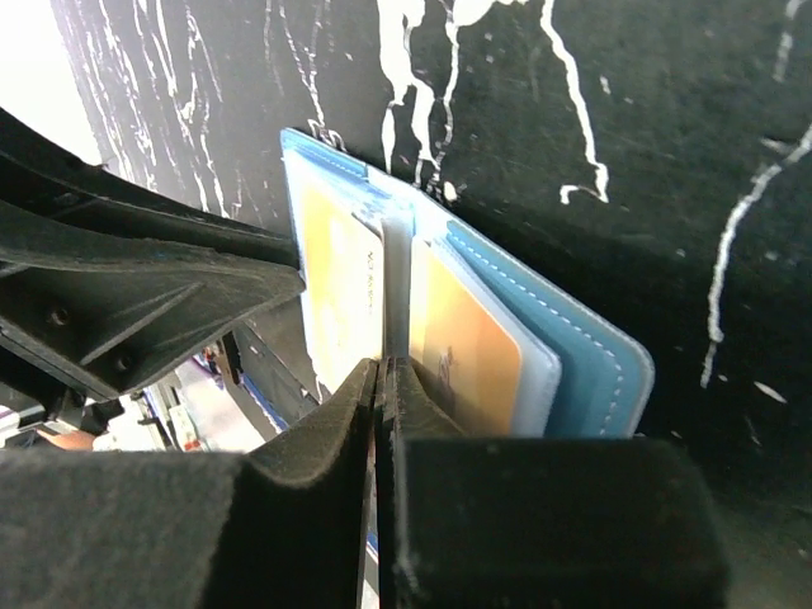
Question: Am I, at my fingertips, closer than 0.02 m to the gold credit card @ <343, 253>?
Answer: Nope

